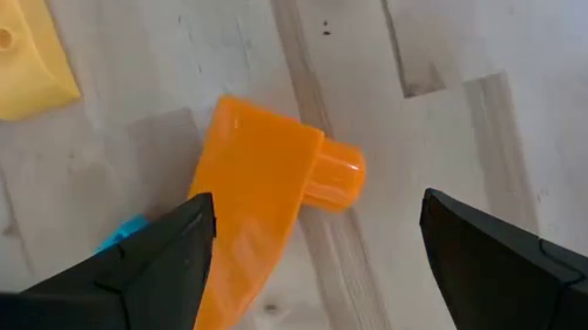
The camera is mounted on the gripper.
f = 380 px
does the orange brick fall within 2cm of gripper tips no
